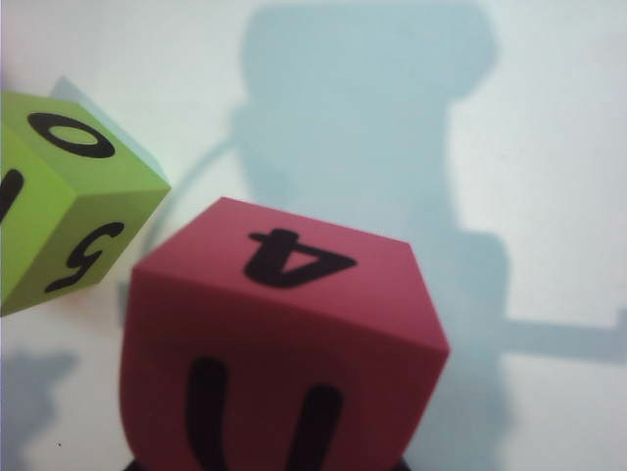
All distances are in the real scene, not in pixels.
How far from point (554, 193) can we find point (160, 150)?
0.453 ft

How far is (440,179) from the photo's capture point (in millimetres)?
149

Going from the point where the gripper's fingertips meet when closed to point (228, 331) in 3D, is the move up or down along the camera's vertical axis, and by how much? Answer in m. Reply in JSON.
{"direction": "up", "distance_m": 0.022}

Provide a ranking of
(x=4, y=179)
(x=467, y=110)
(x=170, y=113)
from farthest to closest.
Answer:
(x=170, y=113)
(x=467, y=110)
(x=4, y=179)

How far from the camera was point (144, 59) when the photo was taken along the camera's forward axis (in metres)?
0.16

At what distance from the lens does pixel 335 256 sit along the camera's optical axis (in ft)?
0.32

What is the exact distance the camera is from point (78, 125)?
0.514ft

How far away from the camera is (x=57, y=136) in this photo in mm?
140

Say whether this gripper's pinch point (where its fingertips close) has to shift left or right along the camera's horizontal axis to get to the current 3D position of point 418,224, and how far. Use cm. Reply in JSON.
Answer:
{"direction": "right", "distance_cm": 4.3}

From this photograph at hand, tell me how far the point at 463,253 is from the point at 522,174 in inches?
1.24

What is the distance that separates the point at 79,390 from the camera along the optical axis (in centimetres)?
19.0

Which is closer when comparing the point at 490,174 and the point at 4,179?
the point at 4,179

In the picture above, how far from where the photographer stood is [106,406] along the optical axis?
18.8cm

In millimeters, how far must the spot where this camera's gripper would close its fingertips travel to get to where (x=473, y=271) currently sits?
86

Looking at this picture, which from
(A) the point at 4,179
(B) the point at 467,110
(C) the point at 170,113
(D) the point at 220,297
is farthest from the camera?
(C) the point at 170,113

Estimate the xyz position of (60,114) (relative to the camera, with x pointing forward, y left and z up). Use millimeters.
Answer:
(153, 88, 41)

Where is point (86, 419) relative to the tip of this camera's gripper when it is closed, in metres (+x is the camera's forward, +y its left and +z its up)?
(0.095, 0.090, -0.042)

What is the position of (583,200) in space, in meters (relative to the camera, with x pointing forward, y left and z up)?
(0.142, -0.084, 0.011)

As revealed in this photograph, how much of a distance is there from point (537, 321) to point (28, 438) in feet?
0.71

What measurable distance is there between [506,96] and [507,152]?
0.02 metres

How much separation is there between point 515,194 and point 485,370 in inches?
2.40

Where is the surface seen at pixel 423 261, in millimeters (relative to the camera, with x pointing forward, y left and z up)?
(154, -36, -9)

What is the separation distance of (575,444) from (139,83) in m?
0.20

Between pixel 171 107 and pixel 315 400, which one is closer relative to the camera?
pixel 315 400

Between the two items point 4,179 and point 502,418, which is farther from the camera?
point 502,418

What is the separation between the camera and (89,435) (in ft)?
0.63

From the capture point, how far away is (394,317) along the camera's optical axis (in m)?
0.07
